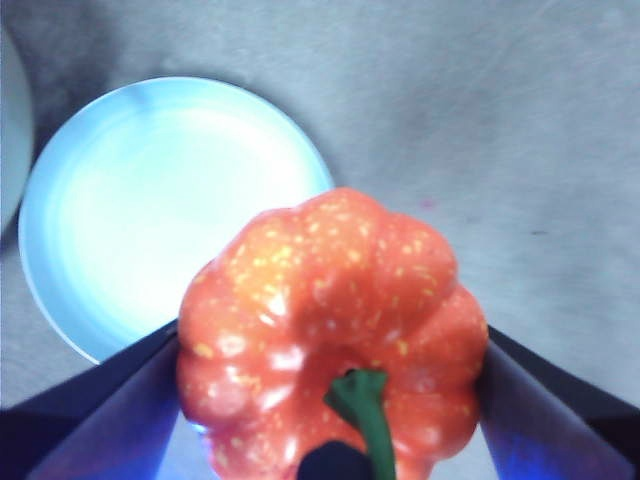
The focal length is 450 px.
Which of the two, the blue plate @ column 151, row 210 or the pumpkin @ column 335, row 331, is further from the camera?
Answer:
blue plate
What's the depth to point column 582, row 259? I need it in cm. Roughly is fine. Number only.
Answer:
35
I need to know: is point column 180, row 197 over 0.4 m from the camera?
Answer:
no
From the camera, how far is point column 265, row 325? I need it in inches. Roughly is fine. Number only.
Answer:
4
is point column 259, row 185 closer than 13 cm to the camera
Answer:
no
